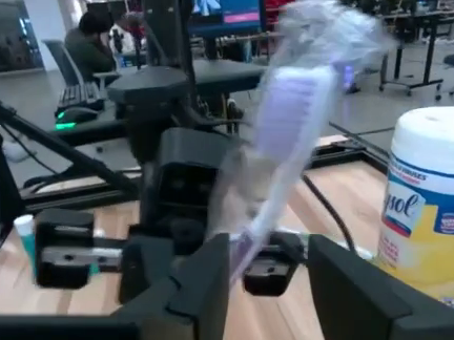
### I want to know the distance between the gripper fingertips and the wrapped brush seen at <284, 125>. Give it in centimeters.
3.9

